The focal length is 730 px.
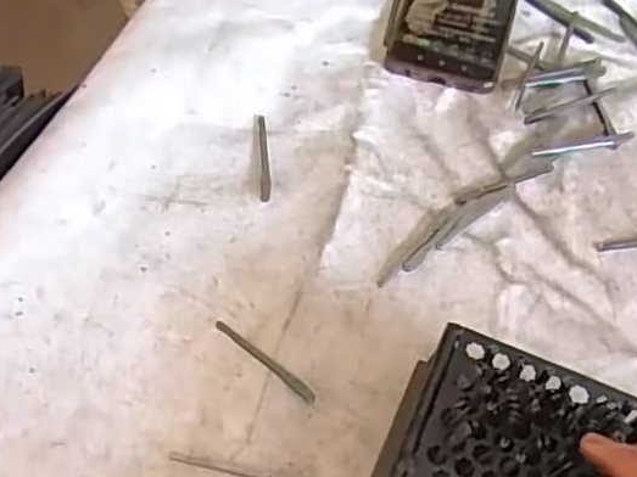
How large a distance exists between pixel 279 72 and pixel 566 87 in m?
0.195

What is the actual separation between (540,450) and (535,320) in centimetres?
11.7

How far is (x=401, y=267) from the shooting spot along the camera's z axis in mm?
425

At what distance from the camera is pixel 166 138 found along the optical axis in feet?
1.524

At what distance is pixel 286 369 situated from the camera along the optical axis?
381 millimetres

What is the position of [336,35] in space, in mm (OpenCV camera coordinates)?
(13, -144, 522)

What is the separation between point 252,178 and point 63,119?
12.9 cm

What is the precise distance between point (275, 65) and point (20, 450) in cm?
29.3

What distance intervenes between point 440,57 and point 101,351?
0.969 ft

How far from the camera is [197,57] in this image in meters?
0.497

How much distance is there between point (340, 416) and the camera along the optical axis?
376 millimetres

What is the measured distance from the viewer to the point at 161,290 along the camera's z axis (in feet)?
1.336

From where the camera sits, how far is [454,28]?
52.1 cm

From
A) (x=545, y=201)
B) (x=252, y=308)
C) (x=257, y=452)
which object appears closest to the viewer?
(x=257, y=452)

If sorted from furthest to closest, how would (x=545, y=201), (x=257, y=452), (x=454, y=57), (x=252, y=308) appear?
1. (x=454, y=57)
2. (x=545, y=201)
3. (x=252, y=308)
4. (x=257, y=452)

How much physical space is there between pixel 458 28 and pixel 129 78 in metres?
0.230

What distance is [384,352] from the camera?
1.300 ft

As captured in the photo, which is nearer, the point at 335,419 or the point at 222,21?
the point at 335,419

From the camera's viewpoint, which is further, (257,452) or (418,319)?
(418,319)

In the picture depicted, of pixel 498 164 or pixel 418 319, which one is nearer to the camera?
pixel 418 319

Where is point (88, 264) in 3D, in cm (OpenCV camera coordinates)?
(-13.1, 1.5, 41.2)

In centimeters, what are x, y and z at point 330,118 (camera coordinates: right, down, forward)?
(0.8, -7.8, 47.9)

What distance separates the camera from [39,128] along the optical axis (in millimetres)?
457
